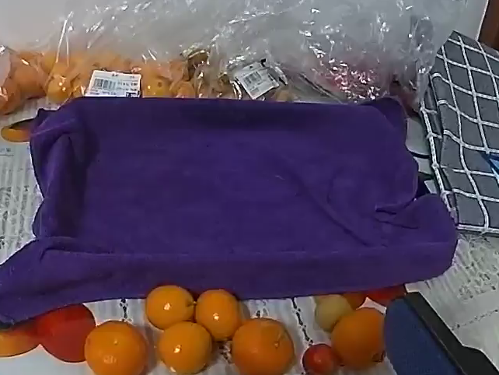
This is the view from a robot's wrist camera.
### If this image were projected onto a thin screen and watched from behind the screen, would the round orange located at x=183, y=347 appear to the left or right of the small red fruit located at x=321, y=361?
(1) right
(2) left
1

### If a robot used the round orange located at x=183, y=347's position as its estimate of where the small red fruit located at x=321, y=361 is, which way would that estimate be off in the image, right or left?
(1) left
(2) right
1

